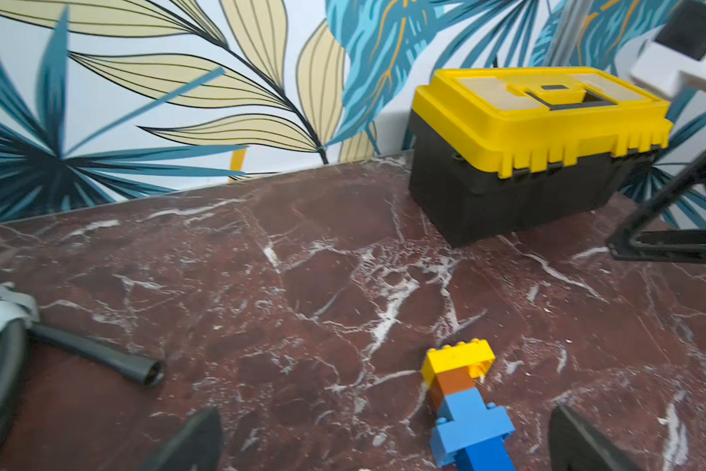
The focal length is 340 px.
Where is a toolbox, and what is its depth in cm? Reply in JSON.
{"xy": [533, 140], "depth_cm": 37.6}
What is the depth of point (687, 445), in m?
0.316
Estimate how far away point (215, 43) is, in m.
0.430
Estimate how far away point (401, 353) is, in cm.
34.7
